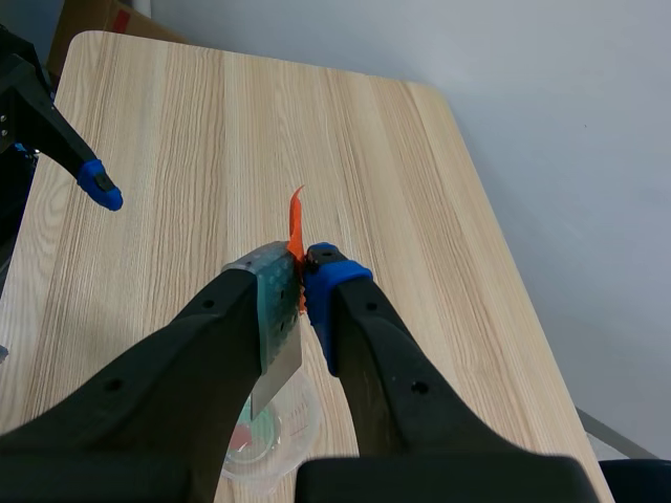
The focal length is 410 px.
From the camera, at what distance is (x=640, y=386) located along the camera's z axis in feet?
3.581

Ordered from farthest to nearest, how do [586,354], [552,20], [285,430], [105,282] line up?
[586,354], [552,20], [105,282], [285,430]

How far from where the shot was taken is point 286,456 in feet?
1.206

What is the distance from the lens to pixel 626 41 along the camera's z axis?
59.9cm

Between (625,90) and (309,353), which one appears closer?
(309,353)

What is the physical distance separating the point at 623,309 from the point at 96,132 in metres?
1.083

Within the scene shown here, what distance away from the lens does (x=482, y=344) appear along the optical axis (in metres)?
0.496

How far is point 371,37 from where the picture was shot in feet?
2.443

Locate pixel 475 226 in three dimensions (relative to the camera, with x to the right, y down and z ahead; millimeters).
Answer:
(196, -33, 601)

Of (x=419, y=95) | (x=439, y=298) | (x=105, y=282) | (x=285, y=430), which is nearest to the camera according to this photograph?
(x=285, y=430)

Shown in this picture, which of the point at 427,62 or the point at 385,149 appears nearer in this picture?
the point at 385,149

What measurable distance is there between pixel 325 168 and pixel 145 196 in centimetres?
23.6

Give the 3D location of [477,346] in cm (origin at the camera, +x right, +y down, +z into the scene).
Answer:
(16.3, 11.6, 49.2)

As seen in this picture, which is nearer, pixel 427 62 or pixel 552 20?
pixel 552 20

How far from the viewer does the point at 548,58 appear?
65.5cm

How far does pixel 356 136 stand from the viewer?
0.631 m

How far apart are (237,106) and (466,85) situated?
41.5 cm

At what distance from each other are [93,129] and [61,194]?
10.4cm

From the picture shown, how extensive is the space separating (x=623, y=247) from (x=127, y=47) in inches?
37.81

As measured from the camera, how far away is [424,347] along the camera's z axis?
47.0 cm

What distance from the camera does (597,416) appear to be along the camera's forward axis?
1.270 metres

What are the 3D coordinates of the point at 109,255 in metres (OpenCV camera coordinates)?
(-0.241, 0.006, 0.422)

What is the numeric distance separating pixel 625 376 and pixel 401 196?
0.941m
